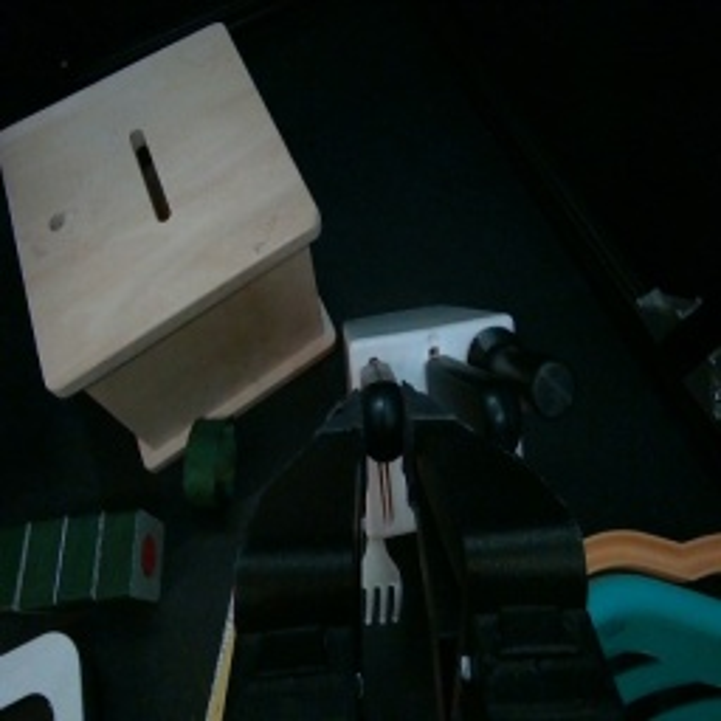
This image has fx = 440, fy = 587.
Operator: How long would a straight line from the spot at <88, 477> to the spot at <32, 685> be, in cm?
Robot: They're about 9.7 centimetres apart.
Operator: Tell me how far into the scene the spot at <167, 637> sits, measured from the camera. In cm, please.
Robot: Somewhere near 26.7 centimetres.
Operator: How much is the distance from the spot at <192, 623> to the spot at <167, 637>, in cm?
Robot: Roughly 1.6 centimetres.
